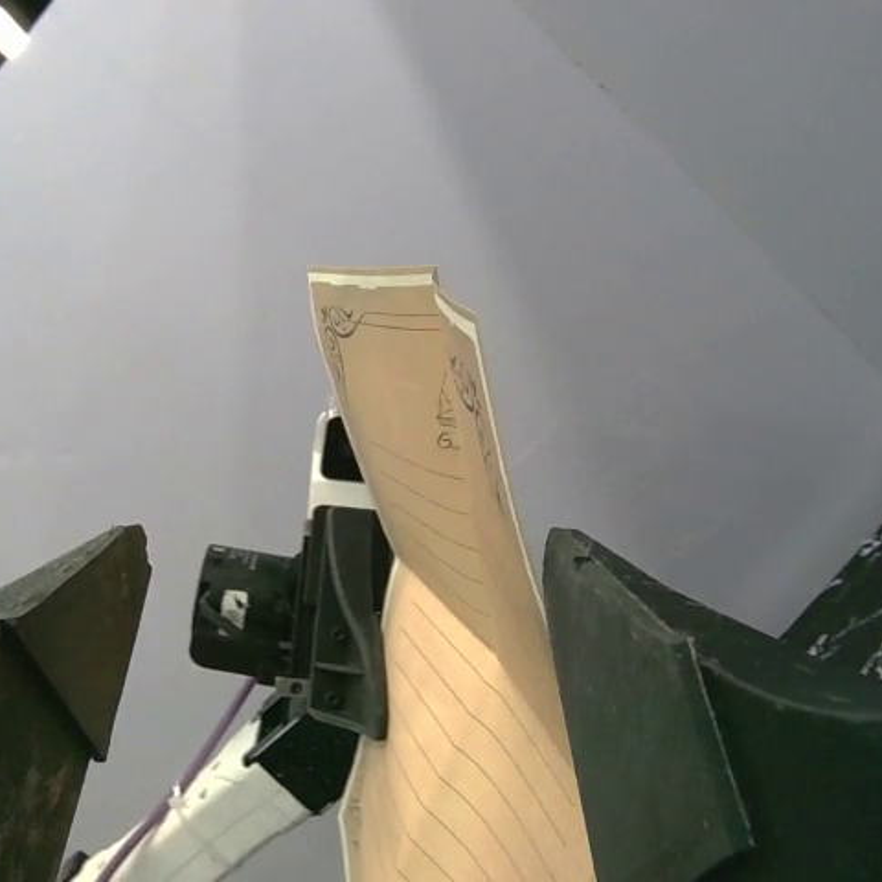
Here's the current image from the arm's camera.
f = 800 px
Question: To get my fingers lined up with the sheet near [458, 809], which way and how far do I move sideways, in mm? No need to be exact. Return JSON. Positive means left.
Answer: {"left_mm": -32}

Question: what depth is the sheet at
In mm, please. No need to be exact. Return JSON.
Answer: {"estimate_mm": 252}

